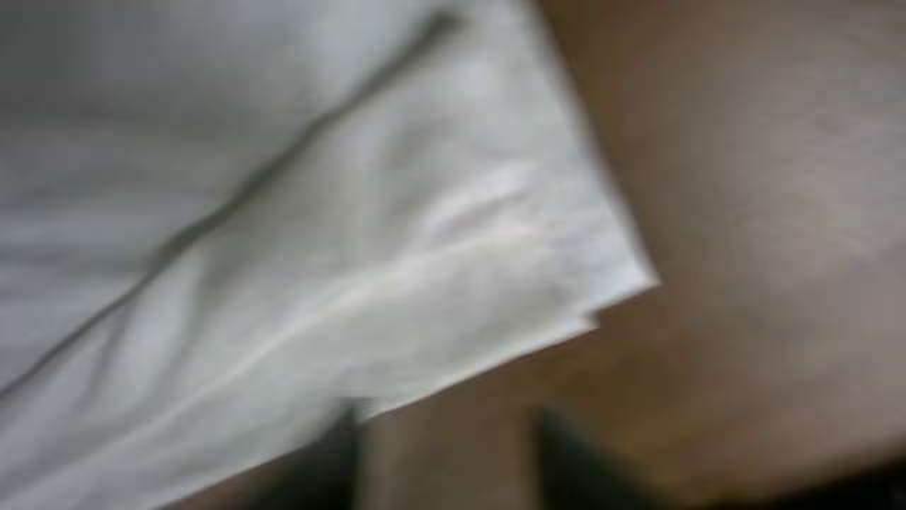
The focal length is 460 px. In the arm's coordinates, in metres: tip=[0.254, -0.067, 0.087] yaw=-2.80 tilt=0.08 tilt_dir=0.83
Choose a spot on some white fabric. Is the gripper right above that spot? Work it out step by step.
White fabric: at (426, 252)
Spot straight below the gripper: (467, 229)
Gap right in the image ≈ -0.017 m
Gap up in the image ≈ -0.011 m
Image right, in the arm's axes = (cos(yaw), sin(yaw)) = (cos(-2.80), sin(-2.80)) = (-0.942, -0.335)
Image up, in the arm's axes = (-sin(yaw), cos(yaw)) = (0.335, -0.942)
Move = gap right · image right + gap up · image up = -0.017 · (-0.942, -0.335) + (-0.011) · (0.335, -0.942) = (0.012, 0.016) m
Target = tip + move = (0.254, -0.067) + (0.012, 0.016) = (0.266, -0.051) m
Distance to move = √(0.012² + 0.016²) = 0.02000 m
Lined up (within 0.02 m)? 0.02000 ≥ 0.02, so no
